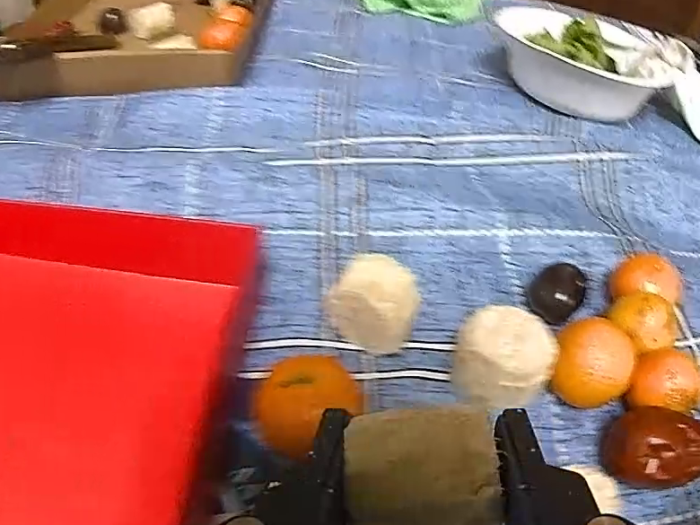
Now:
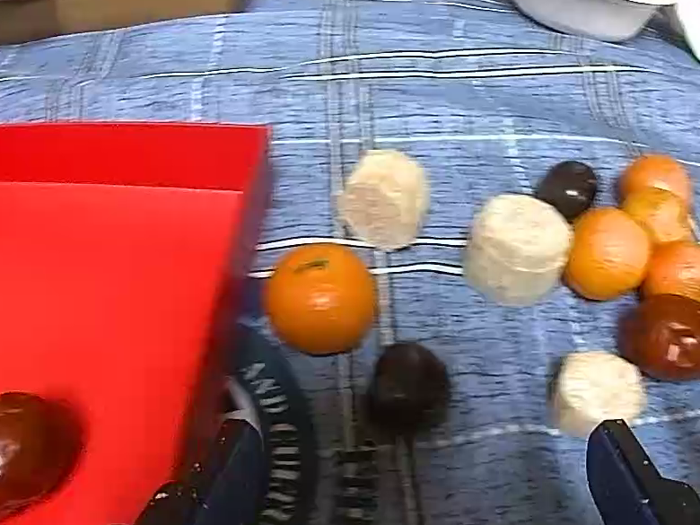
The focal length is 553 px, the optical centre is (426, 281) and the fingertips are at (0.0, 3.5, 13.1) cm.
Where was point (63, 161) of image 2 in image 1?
[58, 241]
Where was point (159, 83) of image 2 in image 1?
[155, 161]
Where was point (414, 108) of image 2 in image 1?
[408, 201]
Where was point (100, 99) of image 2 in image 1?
[96, 173]
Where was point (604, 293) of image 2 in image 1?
[588, 401]
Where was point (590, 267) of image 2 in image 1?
[575, 379]
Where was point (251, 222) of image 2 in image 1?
[243, 320]
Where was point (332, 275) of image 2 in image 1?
[320, 390]
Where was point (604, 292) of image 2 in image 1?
[588, 401]
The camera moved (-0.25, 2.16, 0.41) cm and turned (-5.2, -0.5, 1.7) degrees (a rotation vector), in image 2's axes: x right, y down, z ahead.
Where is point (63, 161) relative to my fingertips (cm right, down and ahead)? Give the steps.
Same point in image 1: (58, 241)
Lens distortion: too large to triangulate
Depth ≈ 20.2 cm
Right of the camera ≈ -16.1 cm
Down from the camera ≈ -5.3 cm
Offset = (right, down, depth) - fingertips = (-16.1, -5.3, 20.2) - (0.0, 3.5, 13.1) = (-16.1, -8.8, 7.1) cm
Would closing now pinch that exact spot? no
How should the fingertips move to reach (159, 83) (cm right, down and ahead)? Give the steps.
Same point in image 1: (155, 161)
Lens distortion: too large to triangulate
Depth ≈ 25.0 cm
Right of the camera ≈ -13.9 cm
Down from the camera ≈ -10.3 cm
Offset = (right, down, depth) - fingertips = (-13.9, -10.3, 25.0) - (0.0, 3.5, 13.1) = (-13.9, -13.8, 11.9) cm
Would closing now pinch that exact spot? no
